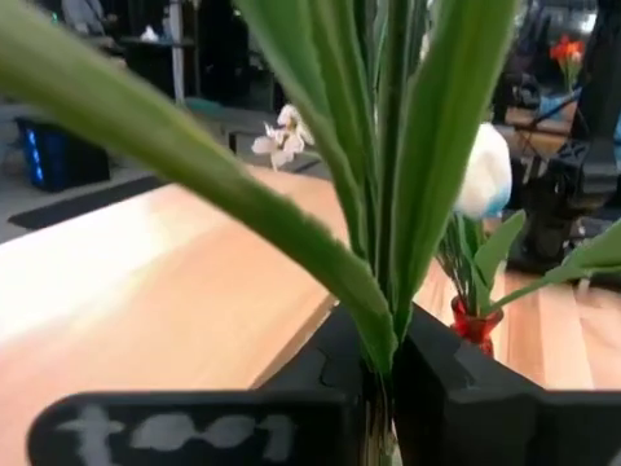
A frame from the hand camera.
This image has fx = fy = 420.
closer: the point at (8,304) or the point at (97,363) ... The point at (97,363)
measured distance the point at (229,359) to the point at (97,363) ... 5.2 cm
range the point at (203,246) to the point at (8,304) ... 10.4 cm
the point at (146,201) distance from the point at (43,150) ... 301.2 cm
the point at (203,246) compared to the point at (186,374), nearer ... The point at (186,374)
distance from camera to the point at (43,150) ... 283.7 cm
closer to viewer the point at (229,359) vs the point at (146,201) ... The point at (229,359)
